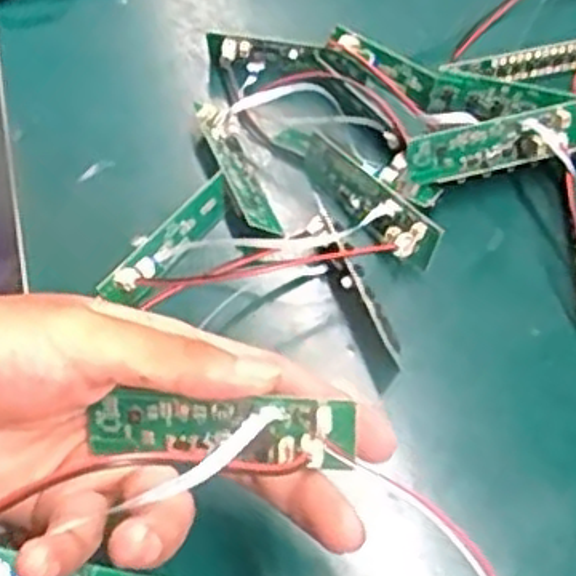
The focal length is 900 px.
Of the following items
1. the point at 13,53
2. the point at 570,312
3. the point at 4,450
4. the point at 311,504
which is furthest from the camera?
the point at 13,53

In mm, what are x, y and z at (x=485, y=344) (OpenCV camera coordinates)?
(81, 24, 374)

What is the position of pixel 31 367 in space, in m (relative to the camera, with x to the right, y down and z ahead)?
(-0.073, 0.022, 0.251)

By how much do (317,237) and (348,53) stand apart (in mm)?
119

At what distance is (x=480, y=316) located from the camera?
0.384 meters

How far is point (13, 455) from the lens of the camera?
0.278 metres

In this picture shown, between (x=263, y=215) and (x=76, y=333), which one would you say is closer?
(x=76, y=333)

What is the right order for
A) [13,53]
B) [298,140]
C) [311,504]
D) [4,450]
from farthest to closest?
[13,53] > [298,140] > [4,450] > [311,504]

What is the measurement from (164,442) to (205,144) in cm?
19.4

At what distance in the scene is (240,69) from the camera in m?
0.473

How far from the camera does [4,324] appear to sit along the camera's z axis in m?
0.255

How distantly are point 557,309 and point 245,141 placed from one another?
0.550ft

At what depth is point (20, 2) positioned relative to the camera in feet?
1.669

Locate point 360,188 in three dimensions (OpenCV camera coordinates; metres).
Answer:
(0.032, -0.044, 0.405)

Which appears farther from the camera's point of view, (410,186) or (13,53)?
(13,53)

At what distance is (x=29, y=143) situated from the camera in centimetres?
46.0

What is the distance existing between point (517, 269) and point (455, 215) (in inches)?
1.55

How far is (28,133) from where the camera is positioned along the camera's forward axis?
0.461 meters

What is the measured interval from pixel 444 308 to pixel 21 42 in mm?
274

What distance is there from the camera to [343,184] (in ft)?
1.356

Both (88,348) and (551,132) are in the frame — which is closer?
(88,348)

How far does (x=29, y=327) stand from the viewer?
255 mm

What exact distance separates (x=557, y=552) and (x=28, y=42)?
370 millimetres
